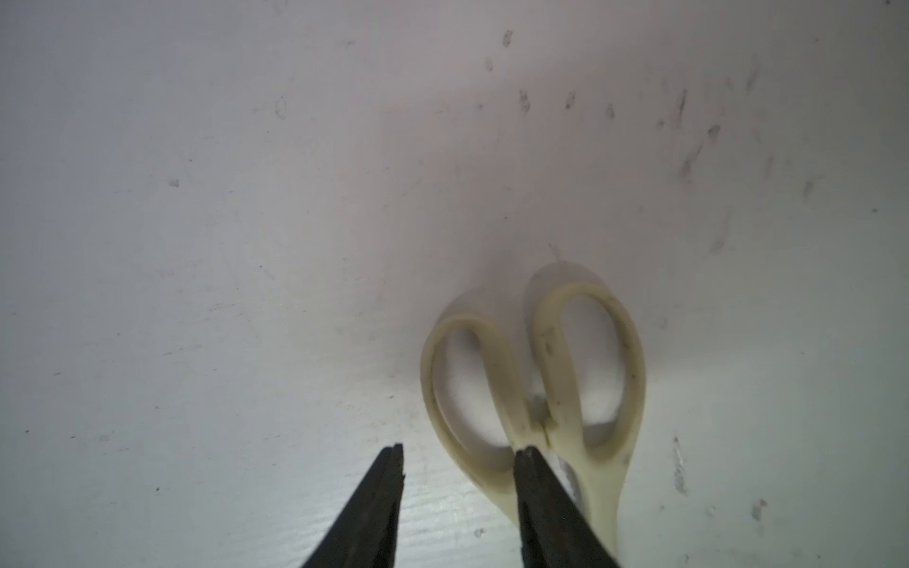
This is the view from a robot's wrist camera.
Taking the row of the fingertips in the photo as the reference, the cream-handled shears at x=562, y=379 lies above it.
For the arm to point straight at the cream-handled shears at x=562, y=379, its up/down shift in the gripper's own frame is 0.8 centimetres up.
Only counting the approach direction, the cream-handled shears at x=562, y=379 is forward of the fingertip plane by 2.6 centimetres.
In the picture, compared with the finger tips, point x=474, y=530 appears lower.
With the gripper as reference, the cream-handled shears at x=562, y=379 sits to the right.
